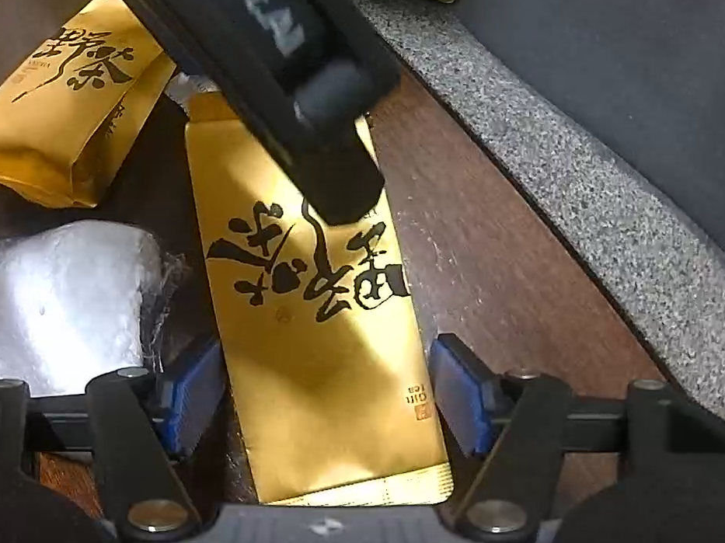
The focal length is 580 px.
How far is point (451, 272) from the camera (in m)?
0.18
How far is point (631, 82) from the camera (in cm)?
22.2
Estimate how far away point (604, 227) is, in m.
0.19
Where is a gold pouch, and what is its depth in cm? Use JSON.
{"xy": [326, 337], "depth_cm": 13.7}
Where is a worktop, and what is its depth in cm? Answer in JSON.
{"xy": [496, 259], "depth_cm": 18.5}
